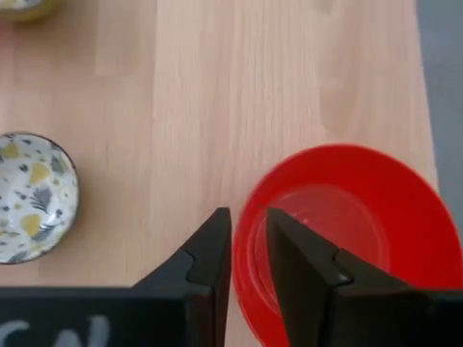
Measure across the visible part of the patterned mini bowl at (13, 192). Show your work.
Real size ≈ 12.5 cm
Edges: (12, 132), (12, 263)
Apparent size = 263 - 132 = 131 px
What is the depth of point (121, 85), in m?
0.380
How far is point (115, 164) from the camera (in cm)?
36.2
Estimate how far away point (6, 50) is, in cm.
37.9
